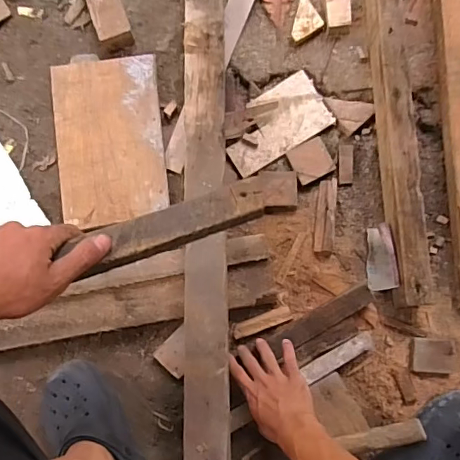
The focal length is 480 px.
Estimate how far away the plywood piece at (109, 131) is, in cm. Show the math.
Edge pixels: (101, 59), (117, 222)
Real size ≈ 26.5 cm
Apparent size = √((117 - 101)² + (222 - 59)²) = 164 px
Depth = focal length × real size / apparent size = 480 × 26.5 / 164 = 77.6 cm
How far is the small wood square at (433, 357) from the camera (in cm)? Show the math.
Edge pixels: (410, 357), (456, 357)
Real size ≈ 6.9 cm
Apparent size = 456 - 410 = 46 px
Depth = focal length × real size / apparent size = 480 × 6.9 / 46 = 72.0 cm
